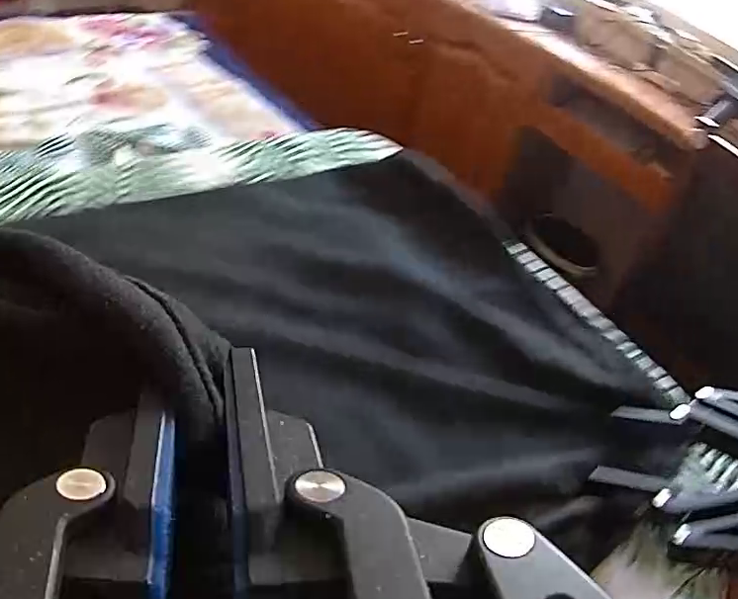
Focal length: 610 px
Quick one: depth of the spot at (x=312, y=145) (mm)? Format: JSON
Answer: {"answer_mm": 505}
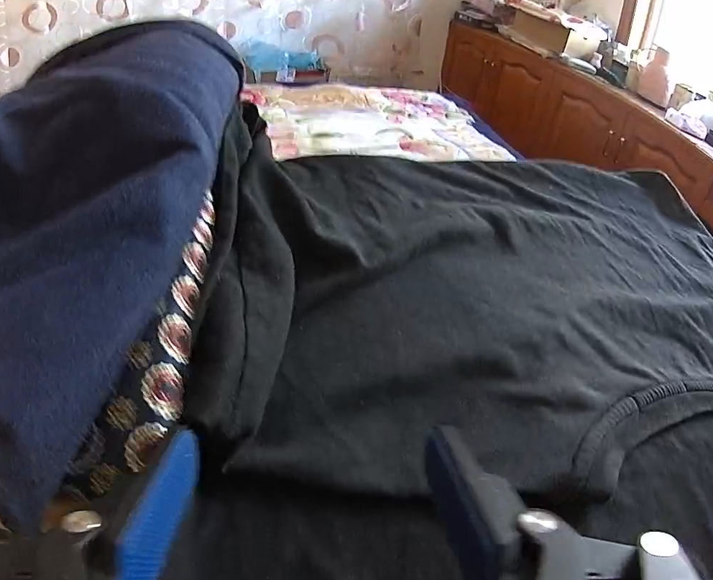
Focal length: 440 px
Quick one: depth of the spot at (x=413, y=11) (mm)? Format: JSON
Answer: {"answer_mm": 1779}
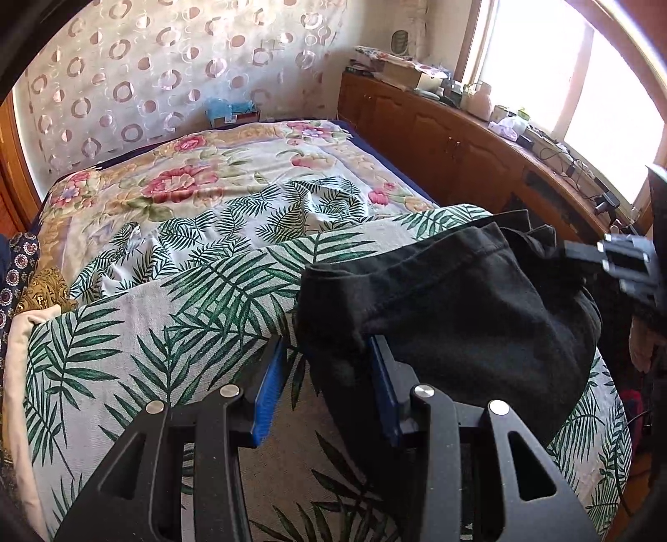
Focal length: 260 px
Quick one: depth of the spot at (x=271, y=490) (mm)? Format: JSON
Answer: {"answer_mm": 92}
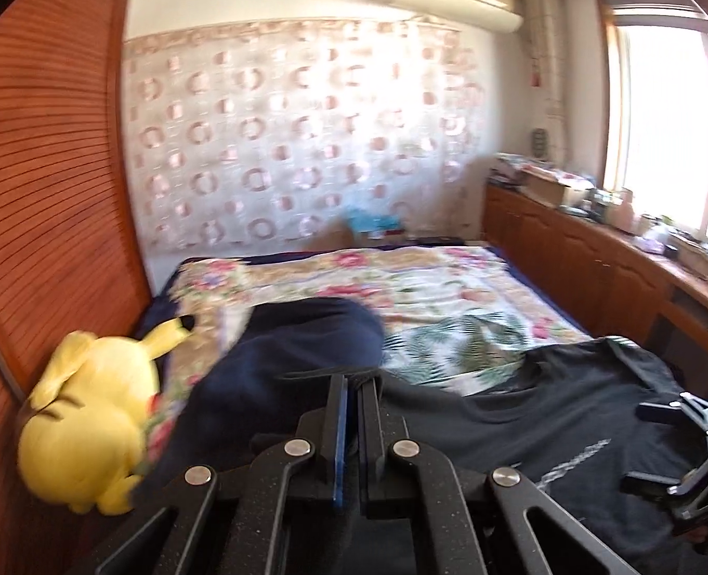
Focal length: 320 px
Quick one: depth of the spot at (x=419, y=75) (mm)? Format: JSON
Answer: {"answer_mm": 1656}
